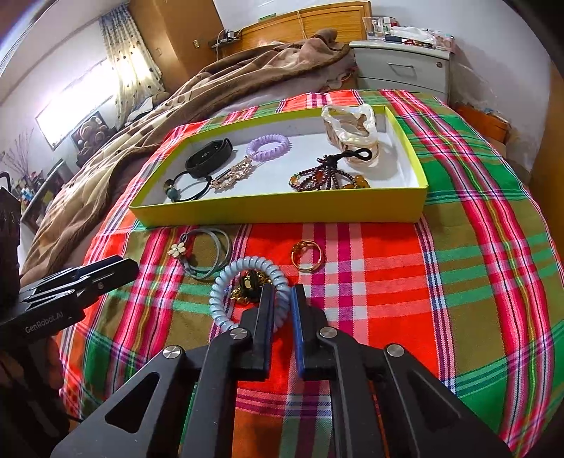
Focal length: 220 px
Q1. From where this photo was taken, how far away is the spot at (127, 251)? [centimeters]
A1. about 20.1 centimeters

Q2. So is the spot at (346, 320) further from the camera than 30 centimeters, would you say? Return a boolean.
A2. false

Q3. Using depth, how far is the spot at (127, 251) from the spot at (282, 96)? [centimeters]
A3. about 59.2 centimeters

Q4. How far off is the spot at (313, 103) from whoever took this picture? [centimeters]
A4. about 29.8 centimeters

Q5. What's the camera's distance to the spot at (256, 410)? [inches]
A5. about 3.4 inches

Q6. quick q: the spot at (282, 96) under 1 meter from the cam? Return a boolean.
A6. true

